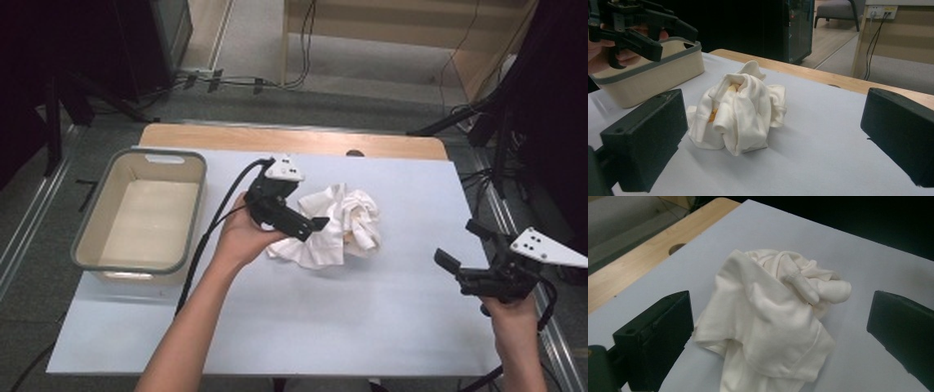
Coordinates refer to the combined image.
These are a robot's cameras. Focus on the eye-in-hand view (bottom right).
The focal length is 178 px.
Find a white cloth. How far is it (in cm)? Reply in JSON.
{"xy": [767, 326], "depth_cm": 17.2}
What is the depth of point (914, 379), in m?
0.234
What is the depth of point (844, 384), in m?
0.225
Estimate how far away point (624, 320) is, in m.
0.262
